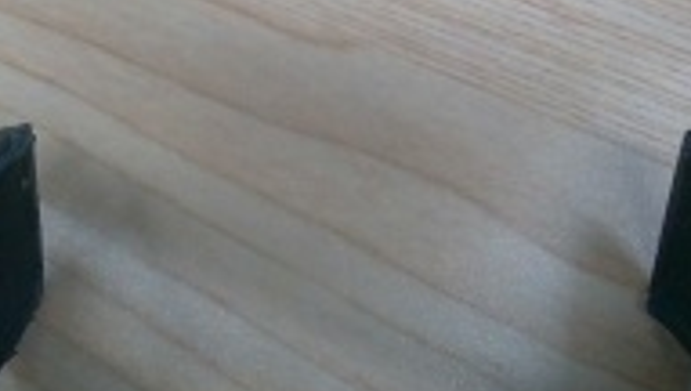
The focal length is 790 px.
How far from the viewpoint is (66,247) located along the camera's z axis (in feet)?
0.34

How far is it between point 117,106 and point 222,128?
1.6cm

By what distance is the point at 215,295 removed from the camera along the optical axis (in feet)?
0.34

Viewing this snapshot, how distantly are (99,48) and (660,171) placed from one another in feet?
0.27

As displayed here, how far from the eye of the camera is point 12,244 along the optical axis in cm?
8.0

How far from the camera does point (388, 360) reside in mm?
101

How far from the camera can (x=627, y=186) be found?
0.373ft

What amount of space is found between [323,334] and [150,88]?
0.144 feet

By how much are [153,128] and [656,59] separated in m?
0.08

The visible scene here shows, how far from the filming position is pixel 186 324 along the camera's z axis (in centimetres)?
10.0

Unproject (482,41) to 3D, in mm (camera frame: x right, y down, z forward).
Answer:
(21, -24, 121)

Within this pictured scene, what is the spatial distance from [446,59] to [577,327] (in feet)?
0.14

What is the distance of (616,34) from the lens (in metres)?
0.12

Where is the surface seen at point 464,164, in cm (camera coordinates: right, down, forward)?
(1.6, -0.4, 11.3)

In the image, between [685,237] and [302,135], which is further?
[302,135]

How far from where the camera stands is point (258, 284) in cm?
10.3

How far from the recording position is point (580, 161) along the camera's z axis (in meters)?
0.12

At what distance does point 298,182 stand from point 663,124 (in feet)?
0.18

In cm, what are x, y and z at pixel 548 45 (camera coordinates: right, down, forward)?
(3.1, -2.3, 12.2)

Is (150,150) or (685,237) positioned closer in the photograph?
(685,237)

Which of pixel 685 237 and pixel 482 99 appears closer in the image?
pixel 685 237
